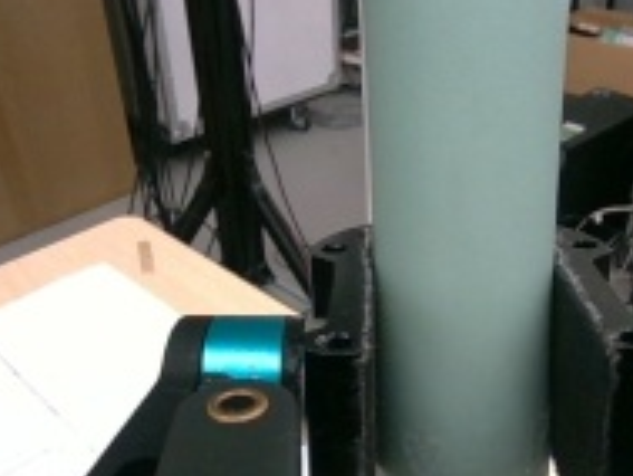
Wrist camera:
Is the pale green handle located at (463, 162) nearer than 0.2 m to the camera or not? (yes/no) Yes.
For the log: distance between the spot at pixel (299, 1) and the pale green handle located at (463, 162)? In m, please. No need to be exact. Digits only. 2.6
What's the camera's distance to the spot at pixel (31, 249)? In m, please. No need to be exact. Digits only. 2.1
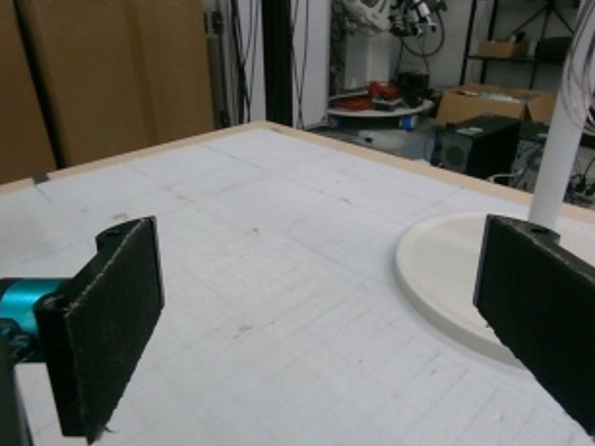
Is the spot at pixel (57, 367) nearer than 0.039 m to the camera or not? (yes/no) No.
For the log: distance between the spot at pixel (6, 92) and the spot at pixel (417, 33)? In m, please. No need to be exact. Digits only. 2.6
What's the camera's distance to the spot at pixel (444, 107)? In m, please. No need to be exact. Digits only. 2.9
